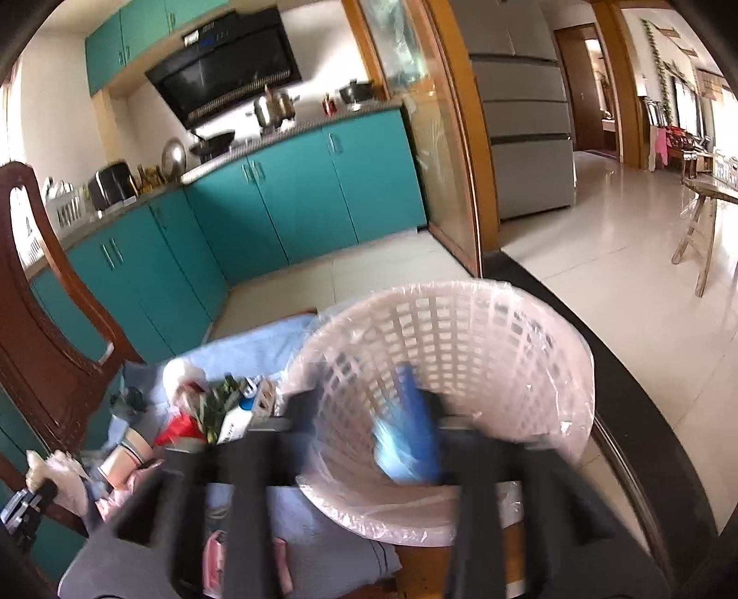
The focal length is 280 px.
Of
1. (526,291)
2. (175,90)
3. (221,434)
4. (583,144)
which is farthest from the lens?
(583,144)

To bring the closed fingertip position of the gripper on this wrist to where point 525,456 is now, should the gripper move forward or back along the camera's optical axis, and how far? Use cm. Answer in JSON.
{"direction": "back", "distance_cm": 6.2}

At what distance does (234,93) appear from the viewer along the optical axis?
1336 millimetres

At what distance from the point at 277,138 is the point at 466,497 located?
5.007 feet

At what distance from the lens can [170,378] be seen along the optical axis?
298 mm

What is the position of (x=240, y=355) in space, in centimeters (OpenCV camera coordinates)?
(-18.3, 8.4, 38.5)

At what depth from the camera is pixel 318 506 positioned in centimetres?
15.4

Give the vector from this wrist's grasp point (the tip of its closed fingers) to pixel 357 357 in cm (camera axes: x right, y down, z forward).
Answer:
(-1.1, 3.4, 20.9)

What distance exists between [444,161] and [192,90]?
164.3 centimetres

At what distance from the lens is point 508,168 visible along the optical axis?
4.175ft

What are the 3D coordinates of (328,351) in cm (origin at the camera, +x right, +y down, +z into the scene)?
(-3.9, 5.7, 30.3)

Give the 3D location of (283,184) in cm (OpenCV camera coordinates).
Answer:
(-42.7, -60.0, 136.9)

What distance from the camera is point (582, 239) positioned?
3.780 feet

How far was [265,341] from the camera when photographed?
1.298 ft

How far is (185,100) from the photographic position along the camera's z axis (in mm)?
1231

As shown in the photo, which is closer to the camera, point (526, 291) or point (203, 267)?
point (526, 291)

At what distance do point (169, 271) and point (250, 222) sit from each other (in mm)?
548

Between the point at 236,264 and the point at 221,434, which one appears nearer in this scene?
the point at 221,434

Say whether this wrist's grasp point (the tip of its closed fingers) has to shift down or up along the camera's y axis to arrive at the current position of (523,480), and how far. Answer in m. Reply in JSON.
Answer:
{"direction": "down", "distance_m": 0.017}

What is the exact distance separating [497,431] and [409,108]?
4.613ft

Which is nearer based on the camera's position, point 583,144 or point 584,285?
point 584,285

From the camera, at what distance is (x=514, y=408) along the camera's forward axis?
0.305 meters

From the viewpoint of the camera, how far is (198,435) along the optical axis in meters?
0.269

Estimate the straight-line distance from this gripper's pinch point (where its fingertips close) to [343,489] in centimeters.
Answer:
11.6

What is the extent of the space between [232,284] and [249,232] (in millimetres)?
364

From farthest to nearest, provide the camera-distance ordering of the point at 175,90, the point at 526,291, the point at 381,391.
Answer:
the point at 175,90 → the point at 526,291 → the point at 381,391

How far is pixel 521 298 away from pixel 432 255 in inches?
46.09
